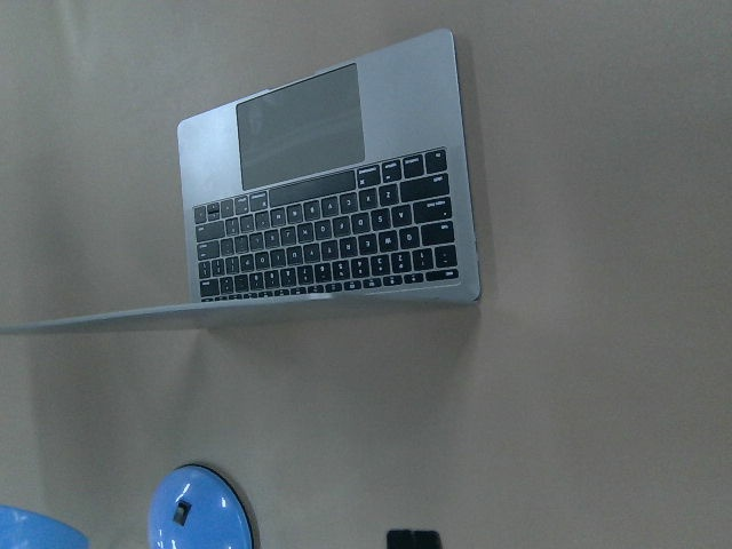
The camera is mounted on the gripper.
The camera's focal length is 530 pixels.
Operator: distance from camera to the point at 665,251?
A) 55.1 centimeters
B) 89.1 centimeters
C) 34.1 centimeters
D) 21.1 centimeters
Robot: C
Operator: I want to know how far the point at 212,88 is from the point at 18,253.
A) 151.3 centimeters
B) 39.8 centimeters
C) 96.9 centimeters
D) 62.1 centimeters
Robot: B
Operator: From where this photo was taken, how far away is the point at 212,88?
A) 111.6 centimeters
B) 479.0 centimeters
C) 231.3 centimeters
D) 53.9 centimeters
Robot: D
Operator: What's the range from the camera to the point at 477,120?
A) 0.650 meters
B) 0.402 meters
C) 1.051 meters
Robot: B
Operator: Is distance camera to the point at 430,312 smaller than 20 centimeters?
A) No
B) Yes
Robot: A
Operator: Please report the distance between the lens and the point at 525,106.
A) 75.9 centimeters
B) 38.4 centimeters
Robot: B
